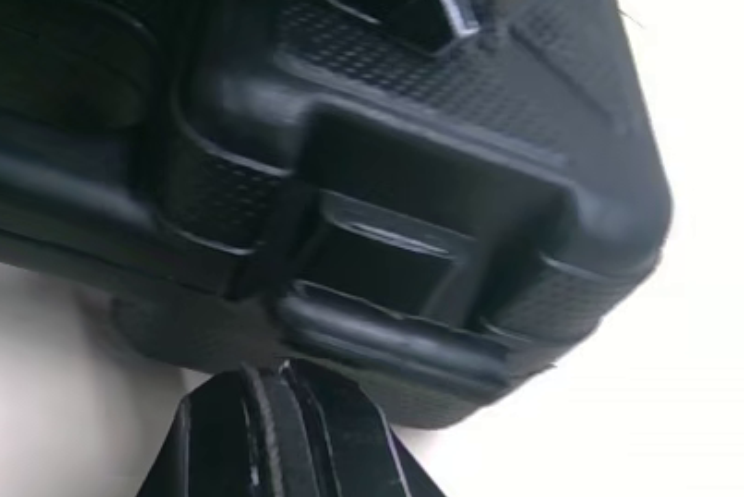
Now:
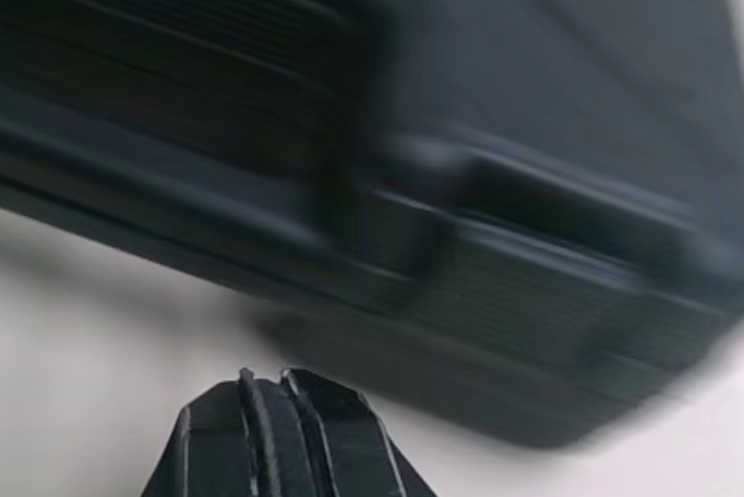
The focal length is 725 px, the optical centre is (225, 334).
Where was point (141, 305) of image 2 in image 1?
out of view
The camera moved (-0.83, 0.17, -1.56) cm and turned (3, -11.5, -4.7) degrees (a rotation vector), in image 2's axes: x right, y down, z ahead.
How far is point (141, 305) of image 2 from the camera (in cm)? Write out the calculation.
Same point in image 1: out of view, so can't triangulate
Depth by eye ~ 12.8 cm
